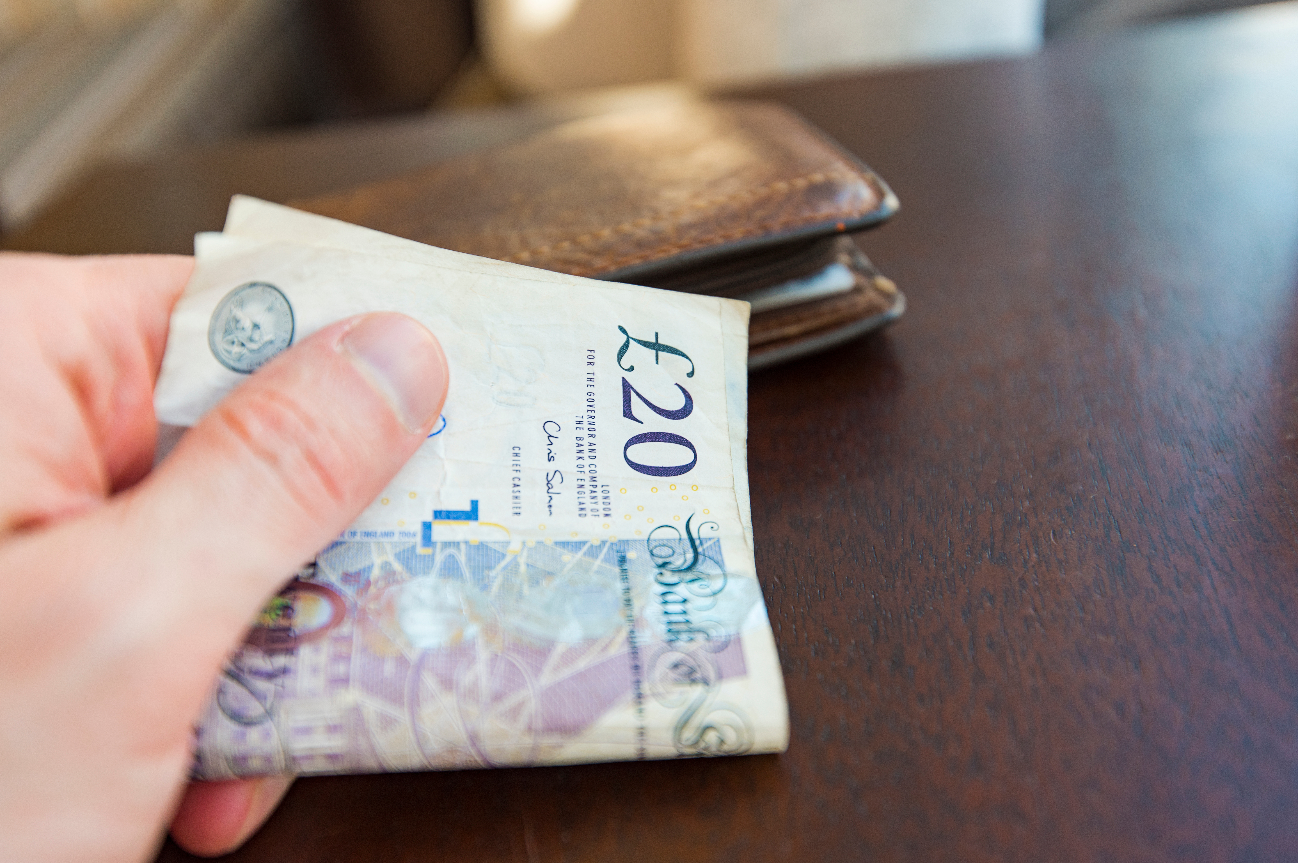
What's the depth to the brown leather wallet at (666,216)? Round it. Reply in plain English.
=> The brown leather wallet at (666,216) is at a depth of 0.18 m.
